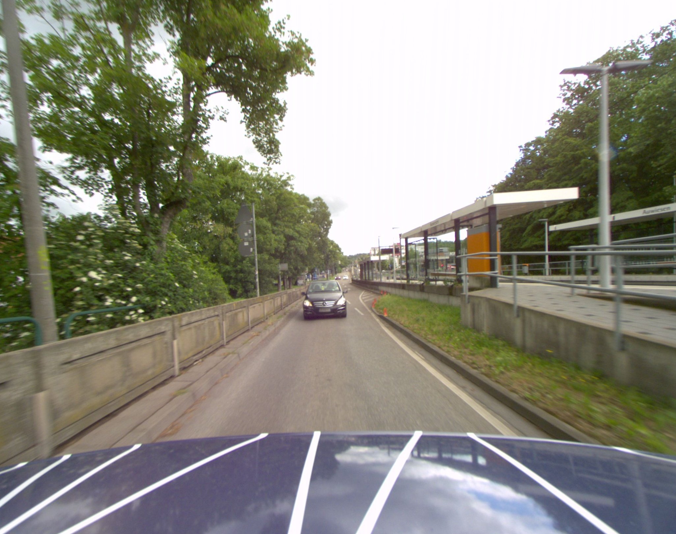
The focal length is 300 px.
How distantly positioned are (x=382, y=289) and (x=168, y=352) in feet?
69.8

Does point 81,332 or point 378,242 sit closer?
point 81,332

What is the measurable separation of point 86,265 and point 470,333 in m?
9.31

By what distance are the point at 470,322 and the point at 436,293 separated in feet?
21.0

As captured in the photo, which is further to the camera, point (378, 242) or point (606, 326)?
point (378, 242)

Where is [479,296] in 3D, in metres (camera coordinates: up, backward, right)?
(-0.94, -9.66, 4.36)

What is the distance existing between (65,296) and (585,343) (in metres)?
10.7

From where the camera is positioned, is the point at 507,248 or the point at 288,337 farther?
the point at 507,248

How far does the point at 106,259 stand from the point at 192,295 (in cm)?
262

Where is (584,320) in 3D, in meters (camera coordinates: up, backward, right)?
(-0.85, -4.94, 3.84)

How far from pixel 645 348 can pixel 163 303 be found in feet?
33.5

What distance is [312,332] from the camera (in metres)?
9.50

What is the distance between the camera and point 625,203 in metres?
26.8

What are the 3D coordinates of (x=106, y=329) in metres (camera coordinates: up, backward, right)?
(-1.58, -7.18, -5.93)

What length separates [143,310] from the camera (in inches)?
297

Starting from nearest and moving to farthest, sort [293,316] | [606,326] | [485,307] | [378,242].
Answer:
[606,326], [485,307], [293,316], [378,242]

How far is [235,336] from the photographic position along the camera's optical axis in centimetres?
717

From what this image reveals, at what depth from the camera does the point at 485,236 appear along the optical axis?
935 centimetres

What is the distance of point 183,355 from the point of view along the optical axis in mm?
4600

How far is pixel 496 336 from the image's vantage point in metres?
5.95

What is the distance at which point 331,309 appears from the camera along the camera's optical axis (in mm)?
12563

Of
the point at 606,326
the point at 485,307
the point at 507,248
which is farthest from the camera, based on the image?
the point at 507,248

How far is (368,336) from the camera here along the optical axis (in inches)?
358
